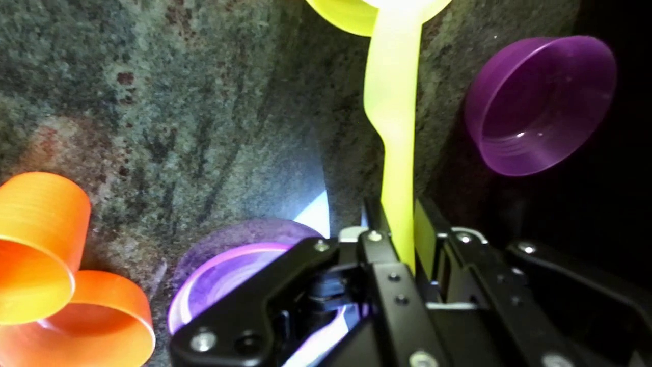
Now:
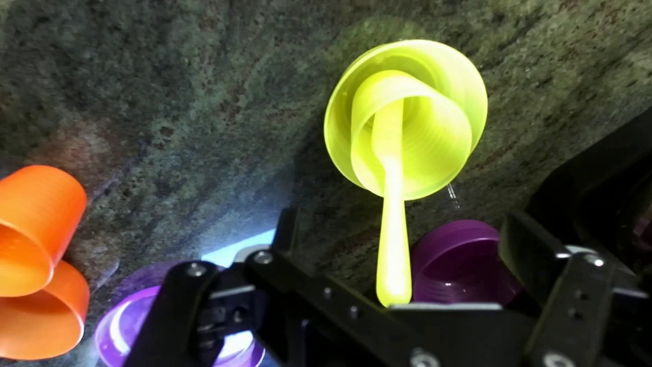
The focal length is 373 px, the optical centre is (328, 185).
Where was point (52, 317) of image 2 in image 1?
[123, 332]
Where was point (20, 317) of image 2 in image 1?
[94, 343]
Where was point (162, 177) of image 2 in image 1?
[149, 137]
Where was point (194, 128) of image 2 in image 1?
[153, 61]
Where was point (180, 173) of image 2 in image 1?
[166, 123]
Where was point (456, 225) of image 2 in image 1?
[502, 53]
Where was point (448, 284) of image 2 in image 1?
[520, 135]
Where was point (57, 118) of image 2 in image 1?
[5, 113]
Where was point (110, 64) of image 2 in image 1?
[19, 18]
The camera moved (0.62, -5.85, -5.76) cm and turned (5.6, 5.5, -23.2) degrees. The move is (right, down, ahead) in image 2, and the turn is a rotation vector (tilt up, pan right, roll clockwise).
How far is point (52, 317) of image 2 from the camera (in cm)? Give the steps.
Match in image 1: (123, 332)
Lens distortion: small
Corrected for the turn = (123, 332) rotated by (-5.6, -5.5, 23.2) degrees = (12, 275)
Parallax in y = 275 − 317 = -42 px
Pixels from centre = 275 − 185 = 90 px
Depth = (focal length × move down − pixels from centre × move ahead) ÷ parallax = (373 × (-5.85) − 90 × (-5.76)) ÷ (-42) = (-2182.05 − (-518.4)) ÷ (-42) = -1663.65 ÷ (-42) = 39.6 cm
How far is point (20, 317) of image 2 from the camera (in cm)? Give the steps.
Match in image 1: (94, 343)
Lens distortion: small
Corrected for the turn = (94, 343) rotated by (-5.6, -5.5, 23.2) degrees = (-26, 274)
Parallax in x = -26 − 20 = -46 px
Pixels from centre = -26 − 328 = -354 px
Depth = (focal length × move right − pixels from centre × move ahead) ÷ parallax = (373 × 0.62 − (-354) × (-5.76)) ÷ (-46) = (231.26 − 2039.04) ÷ (-46) = -1807.78 ÷ (-46) = 39.3 cm
